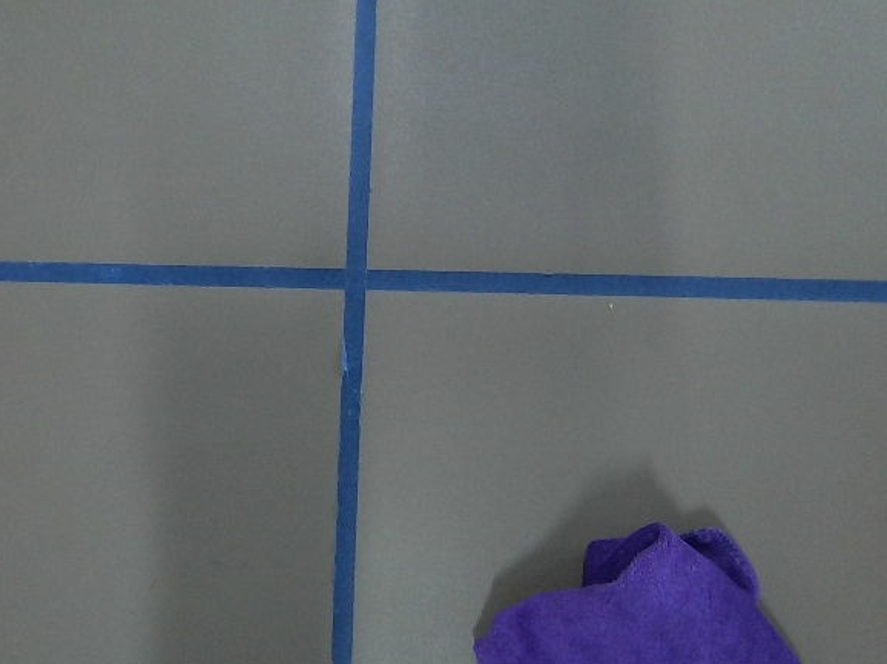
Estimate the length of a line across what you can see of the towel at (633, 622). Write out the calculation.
Physical size ≈ 12.0 cm
Edge pixels: (494, 622), (769, 622)
Size in the image = 769 - 494 = 275 px
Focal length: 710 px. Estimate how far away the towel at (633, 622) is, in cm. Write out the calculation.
Distance from the camera = focal length * physical size / size in the image = 710 * 12.0 / 275 = 31.0 cm
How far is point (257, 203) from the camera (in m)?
0.345
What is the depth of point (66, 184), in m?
0.351
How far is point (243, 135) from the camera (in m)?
0.346
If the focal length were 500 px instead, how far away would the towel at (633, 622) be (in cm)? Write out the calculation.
Distance from the camera = focal length * physical size / size in the image = 500 * 12.0 / 275 = 21.8 cm
